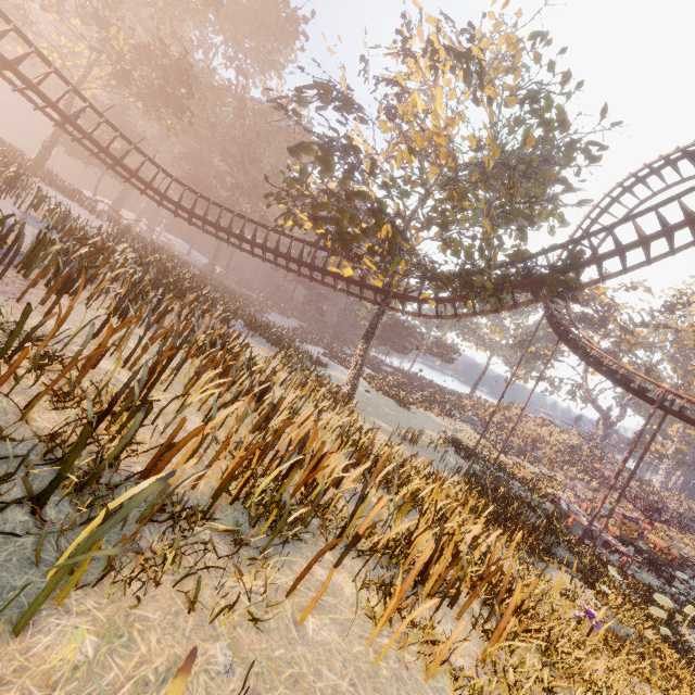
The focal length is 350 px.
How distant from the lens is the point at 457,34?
17.4 m

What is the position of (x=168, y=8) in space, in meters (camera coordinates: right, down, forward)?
(-17.16, -32.59, 33.38)

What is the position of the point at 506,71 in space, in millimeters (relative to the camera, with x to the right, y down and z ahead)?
(8191, -14229, 17891)

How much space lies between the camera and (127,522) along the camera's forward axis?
321 cm

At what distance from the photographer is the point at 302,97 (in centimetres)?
1515

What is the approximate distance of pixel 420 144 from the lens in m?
15.6

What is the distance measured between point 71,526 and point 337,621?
9.46ft

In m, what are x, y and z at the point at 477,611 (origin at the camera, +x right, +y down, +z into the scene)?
(2.35, 4.79, 6.30)

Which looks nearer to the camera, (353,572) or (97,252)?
(353,572)

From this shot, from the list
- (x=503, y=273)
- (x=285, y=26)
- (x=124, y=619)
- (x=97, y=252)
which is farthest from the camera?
(x=285, y=26)

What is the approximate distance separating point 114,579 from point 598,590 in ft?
49.2

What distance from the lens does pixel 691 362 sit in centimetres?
6969

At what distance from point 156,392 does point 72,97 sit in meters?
40.8

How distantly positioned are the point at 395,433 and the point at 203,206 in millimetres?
44527

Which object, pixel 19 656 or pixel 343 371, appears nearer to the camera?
pixel 19 656

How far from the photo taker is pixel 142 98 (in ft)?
107

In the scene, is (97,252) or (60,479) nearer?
(60,479)

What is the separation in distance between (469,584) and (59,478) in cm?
751

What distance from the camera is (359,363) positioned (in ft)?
65.6

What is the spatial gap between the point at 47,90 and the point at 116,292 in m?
66.5

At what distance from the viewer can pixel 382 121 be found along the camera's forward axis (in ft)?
39.7

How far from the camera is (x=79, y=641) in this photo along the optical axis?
2152 mm

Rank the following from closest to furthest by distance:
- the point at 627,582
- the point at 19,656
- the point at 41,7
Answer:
the point at 19,656
the point at 627,582
the point at 41,7
